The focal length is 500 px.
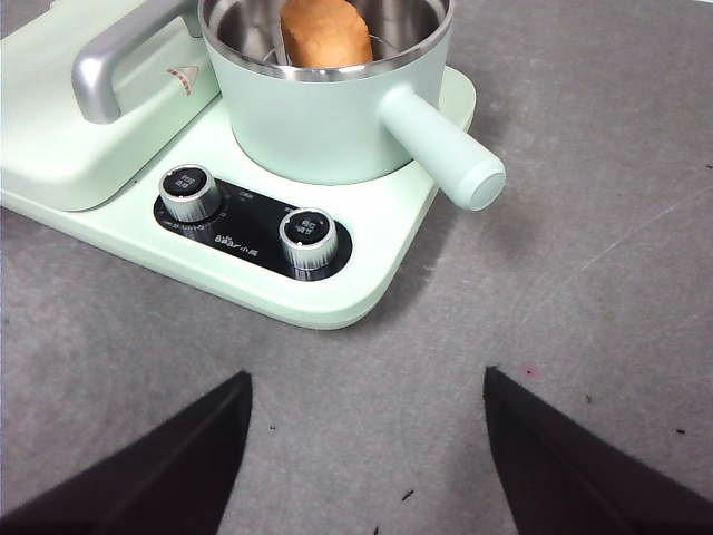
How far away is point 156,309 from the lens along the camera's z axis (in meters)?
0.350

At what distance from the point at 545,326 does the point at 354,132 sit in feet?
0.592

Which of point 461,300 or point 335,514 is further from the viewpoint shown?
point 461,300

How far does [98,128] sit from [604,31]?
1.708 ft

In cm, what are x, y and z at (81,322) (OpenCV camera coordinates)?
(-19.3, 3.9, 34.4)

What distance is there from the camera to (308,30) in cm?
30.2

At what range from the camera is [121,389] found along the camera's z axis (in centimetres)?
31.6

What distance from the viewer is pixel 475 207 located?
0.267 metres

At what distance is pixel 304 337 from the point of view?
1.106 ft

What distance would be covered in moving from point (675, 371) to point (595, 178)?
17.3 cm

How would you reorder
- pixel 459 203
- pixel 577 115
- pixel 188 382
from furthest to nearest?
pixel 577 115
pixel 188 382
pixel 459 203

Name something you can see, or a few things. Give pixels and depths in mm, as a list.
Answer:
- orange-brown potato [323,33]: 299 mm
- small steamer [334,122]: 297 mm

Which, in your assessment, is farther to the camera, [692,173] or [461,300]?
[692,173]

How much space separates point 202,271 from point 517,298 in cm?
21.3

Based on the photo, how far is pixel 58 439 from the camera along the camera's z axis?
11.72 inches

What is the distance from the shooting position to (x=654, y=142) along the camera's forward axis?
17.65 inches

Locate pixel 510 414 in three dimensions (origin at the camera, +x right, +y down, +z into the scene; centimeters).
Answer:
(2.8, 2.9, 9.9)

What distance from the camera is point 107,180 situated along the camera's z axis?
32.4 centimetres
